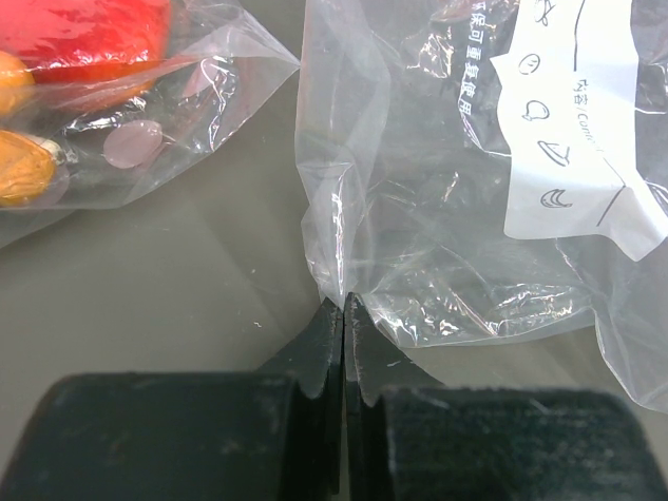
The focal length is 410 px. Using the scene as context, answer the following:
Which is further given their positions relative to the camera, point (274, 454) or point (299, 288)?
point (299, 288)

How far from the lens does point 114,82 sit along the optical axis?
13.6cm

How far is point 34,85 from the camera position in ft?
0.412

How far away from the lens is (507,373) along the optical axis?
157 millimetres

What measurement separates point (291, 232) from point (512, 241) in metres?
0.087

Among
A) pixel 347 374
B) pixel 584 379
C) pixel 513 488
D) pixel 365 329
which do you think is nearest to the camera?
pixel 513 488

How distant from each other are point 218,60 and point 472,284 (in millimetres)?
128

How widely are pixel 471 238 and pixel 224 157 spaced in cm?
10.8

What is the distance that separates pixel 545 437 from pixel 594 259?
0.499ft

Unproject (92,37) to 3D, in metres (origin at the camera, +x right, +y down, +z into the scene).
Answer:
(-0.078, -0.069, 0.133)

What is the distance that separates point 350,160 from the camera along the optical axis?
0.156 meters

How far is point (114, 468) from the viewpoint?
0.099 feet

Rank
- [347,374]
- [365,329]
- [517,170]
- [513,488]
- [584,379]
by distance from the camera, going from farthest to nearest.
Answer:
[584,379], [517,170], [365,329], [347,374], [513,488]

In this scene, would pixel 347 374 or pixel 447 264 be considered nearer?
pixel 347 374

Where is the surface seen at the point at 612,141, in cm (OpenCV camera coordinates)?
(9.2, -3.6, 13.4)

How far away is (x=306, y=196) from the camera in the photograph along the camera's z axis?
174 millimetres

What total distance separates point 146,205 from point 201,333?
57 mm

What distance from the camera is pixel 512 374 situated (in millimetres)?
157

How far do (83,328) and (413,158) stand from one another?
0.134 metres

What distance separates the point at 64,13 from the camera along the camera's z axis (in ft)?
0.422

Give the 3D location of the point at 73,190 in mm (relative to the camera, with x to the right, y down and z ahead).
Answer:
(-84, -19, 133)

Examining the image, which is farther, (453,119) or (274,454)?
(453,119)

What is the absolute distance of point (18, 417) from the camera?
0.128 metres
